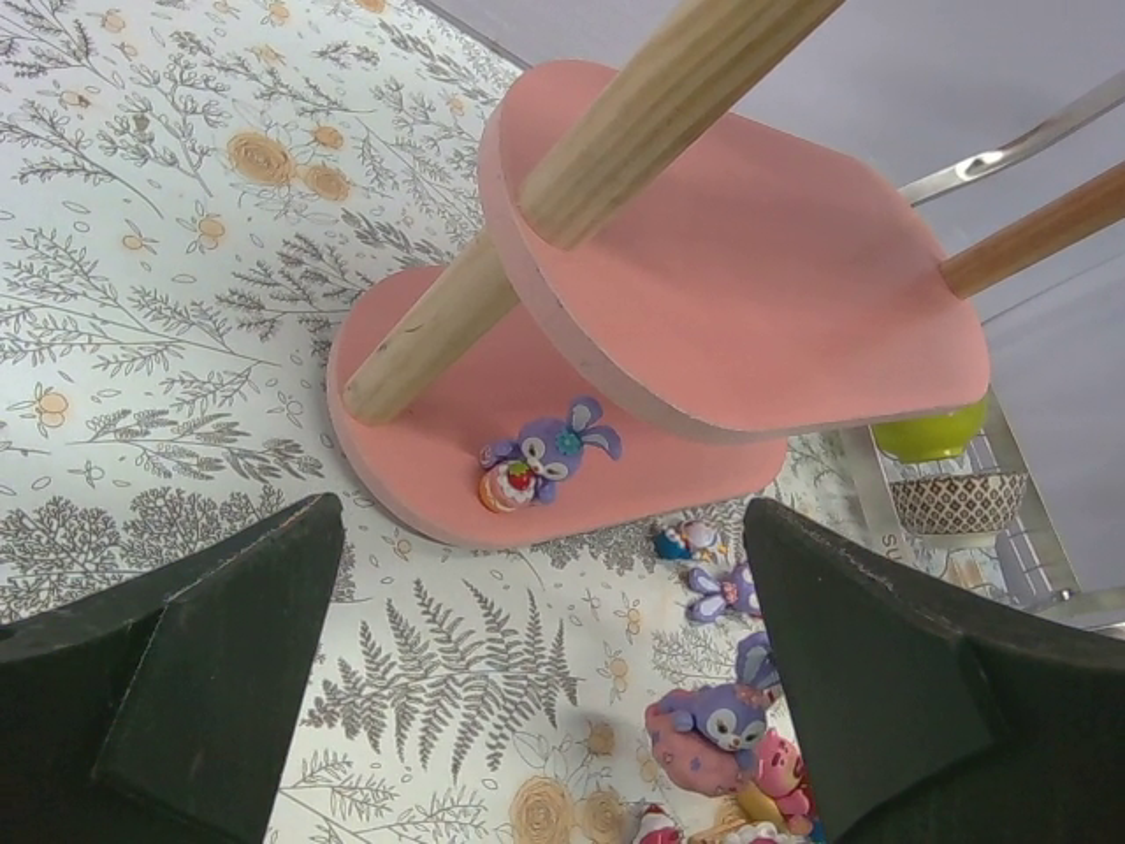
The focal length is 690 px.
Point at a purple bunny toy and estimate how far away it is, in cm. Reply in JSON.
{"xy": [524, 466], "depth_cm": 36.3}
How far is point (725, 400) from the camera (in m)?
0.258
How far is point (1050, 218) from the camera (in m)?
0.416
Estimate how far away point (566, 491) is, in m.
0.415
